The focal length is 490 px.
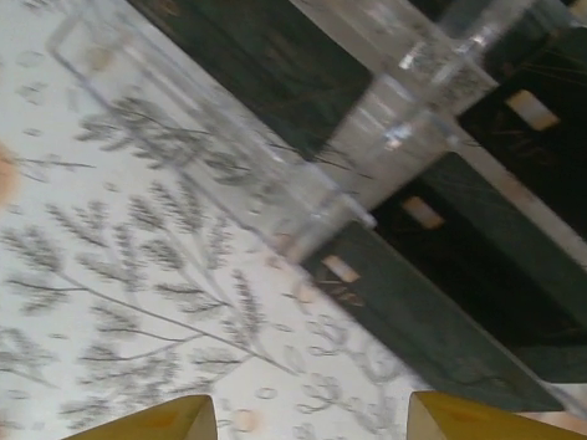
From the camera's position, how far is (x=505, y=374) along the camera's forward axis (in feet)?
0.48

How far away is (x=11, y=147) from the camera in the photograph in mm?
186

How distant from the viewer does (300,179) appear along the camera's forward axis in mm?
186

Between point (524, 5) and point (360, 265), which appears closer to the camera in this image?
point (524, 5)

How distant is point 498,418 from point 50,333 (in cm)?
16.7

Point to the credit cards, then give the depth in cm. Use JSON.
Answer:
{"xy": [527, 267], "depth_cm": 12.5}

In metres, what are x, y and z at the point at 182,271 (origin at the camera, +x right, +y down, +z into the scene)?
(-0.042, 0.020, 0.186)

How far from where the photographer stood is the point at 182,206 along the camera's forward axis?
186mm

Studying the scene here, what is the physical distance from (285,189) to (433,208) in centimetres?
6.8

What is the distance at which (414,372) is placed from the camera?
18.0 cm

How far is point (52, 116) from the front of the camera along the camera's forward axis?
0.609 feet

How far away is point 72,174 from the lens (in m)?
0.19

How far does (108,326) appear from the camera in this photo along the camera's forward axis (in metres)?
0.19

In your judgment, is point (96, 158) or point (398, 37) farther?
point (96, 158)

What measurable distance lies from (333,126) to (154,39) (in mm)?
93

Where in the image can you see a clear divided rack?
(402,95)

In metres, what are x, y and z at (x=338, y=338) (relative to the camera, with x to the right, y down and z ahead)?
(0.018, 0.046, 0.186)

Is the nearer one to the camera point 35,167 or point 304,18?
point 304,18
